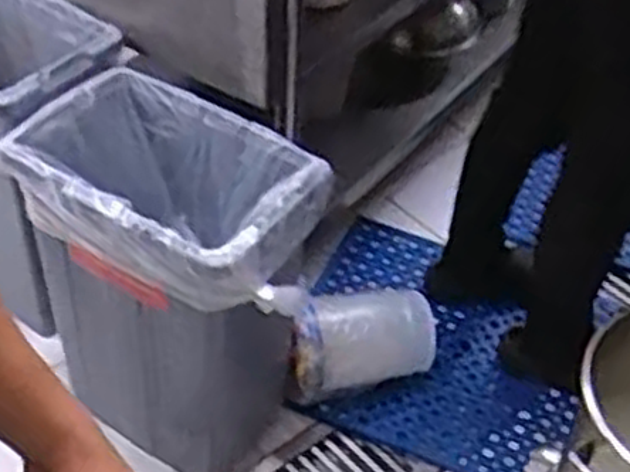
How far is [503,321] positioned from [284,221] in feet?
2.405

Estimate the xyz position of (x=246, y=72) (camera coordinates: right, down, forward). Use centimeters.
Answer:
(-9.7, -23.1, 139.3)

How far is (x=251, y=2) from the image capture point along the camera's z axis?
1.332m

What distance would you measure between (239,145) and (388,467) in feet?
1.962

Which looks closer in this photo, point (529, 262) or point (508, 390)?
point (508, 390)

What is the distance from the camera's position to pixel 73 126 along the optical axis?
1.343m

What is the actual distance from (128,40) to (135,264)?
44.2cm

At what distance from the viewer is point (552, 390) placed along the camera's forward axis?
1706 mm

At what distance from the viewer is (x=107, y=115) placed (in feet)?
4.594

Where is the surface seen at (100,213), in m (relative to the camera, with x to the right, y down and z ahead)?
(-0.264, -0.028, 1.207)

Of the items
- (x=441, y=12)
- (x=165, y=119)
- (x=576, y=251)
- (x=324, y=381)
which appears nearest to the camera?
(x=165, y=119)

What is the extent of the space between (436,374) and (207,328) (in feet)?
1.327

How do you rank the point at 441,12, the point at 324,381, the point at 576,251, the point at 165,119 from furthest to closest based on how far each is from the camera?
the point at 441,12
the point at 576,251
the point at 324,381
the point at 165,119

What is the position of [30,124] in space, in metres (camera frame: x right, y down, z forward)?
(-0.382, -0.151, 1.322)

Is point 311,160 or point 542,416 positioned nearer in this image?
point 311,160

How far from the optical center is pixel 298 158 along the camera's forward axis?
51.86 inches

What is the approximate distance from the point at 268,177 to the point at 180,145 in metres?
0.155

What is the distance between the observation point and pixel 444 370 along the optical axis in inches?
68.04

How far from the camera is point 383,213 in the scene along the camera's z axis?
2142 mm

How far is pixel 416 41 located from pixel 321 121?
0.335 m

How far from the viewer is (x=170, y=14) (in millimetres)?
1404

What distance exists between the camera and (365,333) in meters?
1.581

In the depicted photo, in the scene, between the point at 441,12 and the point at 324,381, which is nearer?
the point at 324,381
